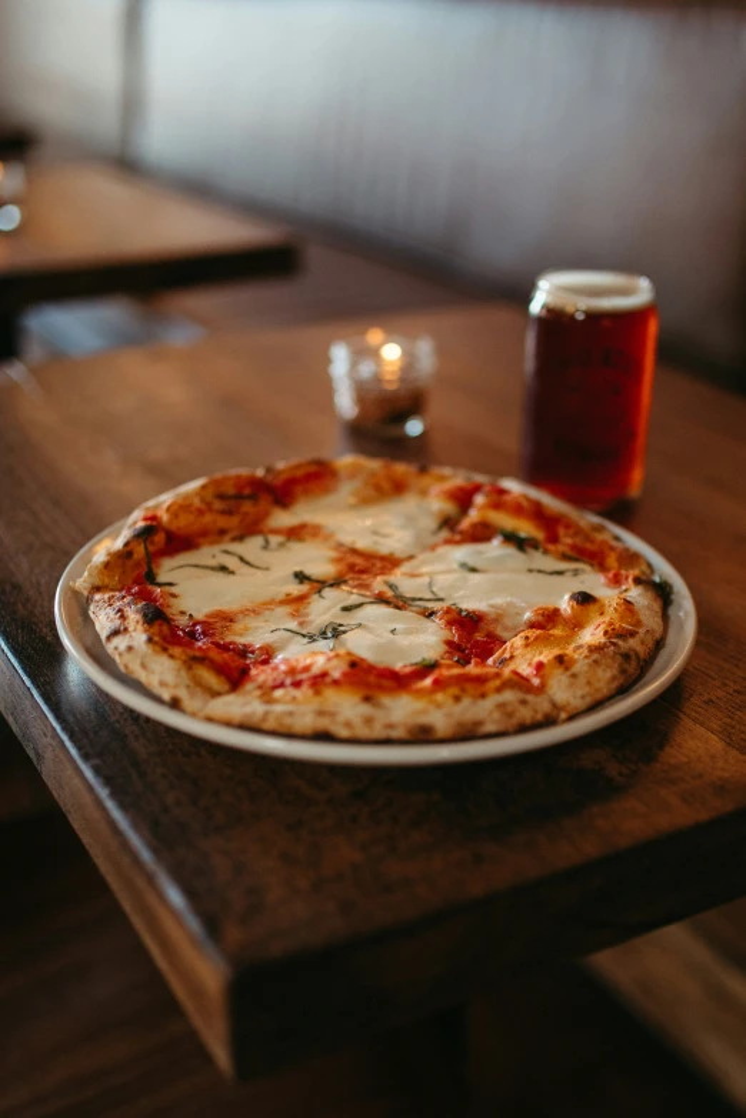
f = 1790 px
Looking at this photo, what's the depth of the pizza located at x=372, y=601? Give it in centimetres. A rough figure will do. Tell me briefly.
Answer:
The depth of the pizza located at x=372, y=601 is 88 cm.
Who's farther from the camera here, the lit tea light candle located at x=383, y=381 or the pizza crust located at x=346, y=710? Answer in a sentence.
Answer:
Of the lit tea light candle located at x=383, y=381 and the pizza crust located at x=346, y=710, the more remote from the camera is the lit tea light candle.
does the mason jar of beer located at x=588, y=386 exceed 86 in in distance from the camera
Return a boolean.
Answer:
false
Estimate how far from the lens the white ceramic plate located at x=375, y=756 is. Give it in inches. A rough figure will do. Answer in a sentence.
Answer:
From the viewpoint of this photo, the white ceramic plate located at x=375, y=756 is 30 in away.
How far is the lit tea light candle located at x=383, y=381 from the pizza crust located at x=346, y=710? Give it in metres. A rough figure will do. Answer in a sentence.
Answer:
The 3D distance between the lit tea light candle located at x=383, y=381 and the pizza crust located at x=346, y=710 comes to 0.47 m.
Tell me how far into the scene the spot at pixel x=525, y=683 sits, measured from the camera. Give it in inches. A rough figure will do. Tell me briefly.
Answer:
The spot at pixel x=525, y=683 sits 31 in from the camera.
